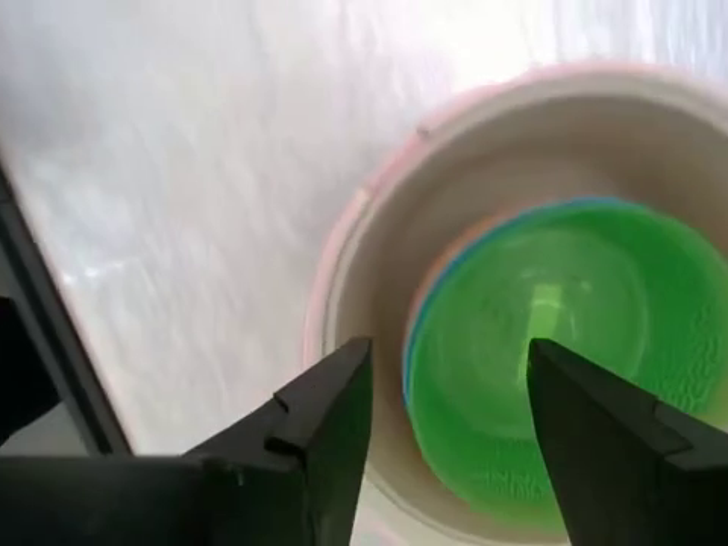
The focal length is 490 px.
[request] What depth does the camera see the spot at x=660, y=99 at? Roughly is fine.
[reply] 147 mm.
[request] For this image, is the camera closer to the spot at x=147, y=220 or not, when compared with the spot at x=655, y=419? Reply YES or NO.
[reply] NO.
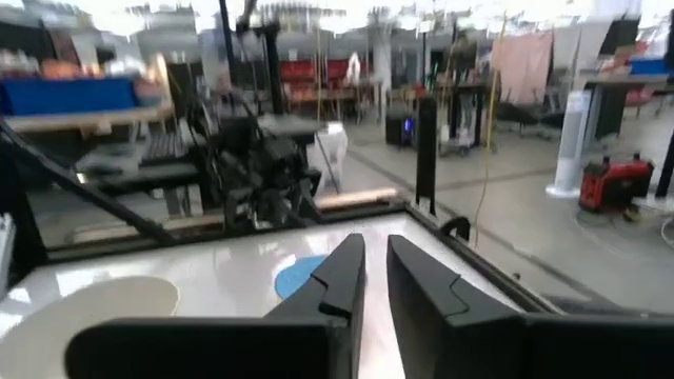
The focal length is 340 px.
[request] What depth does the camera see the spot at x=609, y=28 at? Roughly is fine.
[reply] 3189 mm.
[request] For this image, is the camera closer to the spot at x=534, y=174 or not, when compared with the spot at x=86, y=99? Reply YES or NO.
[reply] NO.
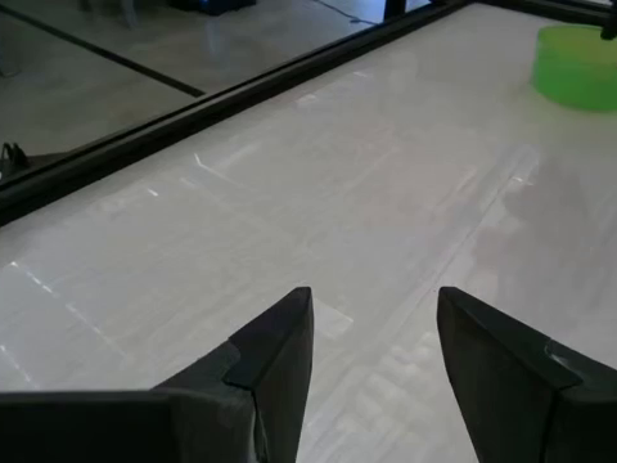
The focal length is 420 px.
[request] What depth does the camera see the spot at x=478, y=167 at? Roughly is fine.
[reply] 422 mm.
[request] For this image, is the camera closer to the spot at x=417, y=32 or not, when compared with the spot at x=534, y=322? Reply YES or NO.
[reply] NO.
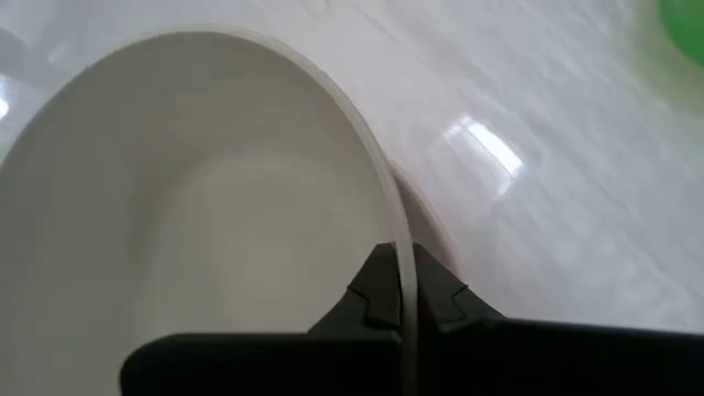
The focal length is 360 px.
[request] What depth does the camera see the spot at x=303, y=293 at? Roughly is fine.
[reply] 146 mm.
